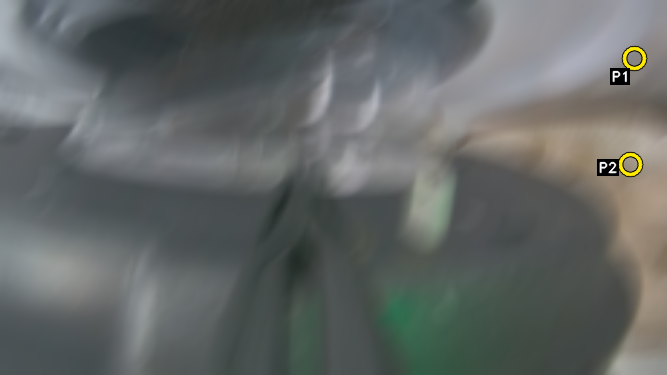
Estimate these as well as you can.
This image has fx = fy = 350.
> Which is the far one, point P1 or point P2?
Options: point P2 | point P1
point P2
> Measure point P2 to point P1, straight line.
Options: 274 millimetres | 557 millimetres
274 millimetres
